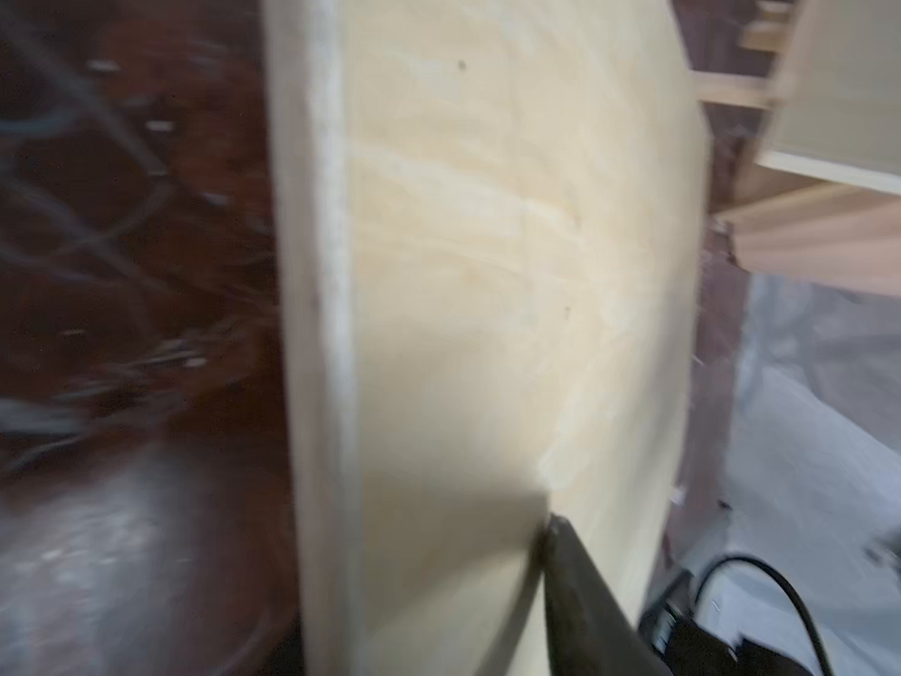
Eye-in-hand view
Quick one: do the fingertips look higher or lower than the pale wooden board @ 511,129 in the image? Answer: lower
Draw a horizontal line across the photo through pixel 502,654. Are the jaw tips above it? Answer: yes
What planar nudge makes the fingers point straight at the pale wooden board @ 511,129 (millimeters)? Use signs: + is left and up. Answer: -8, 83
